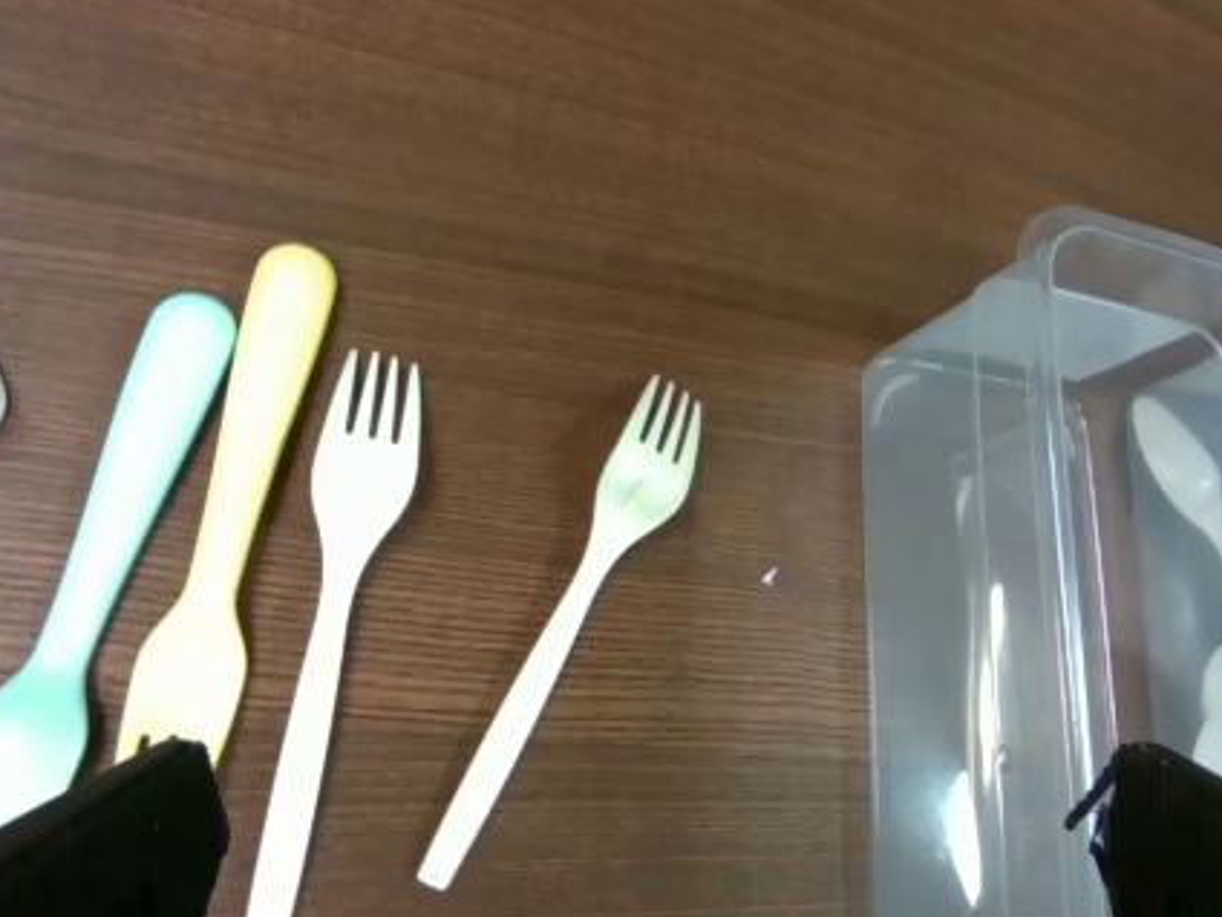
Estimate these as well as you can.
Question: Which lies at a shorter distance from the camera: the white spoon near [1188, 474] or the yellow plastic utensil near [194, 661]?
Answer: yellow plastic utensil

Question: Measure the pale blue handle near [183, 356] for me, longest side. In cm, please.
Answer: 10.0

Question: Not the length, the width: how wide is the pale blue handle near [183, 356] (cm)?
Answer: 1.7

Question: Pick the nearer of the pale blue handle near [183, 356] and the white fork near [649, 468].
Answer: pale blue handle

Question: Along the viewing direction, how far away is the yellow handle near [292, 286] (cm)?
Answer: 26.2

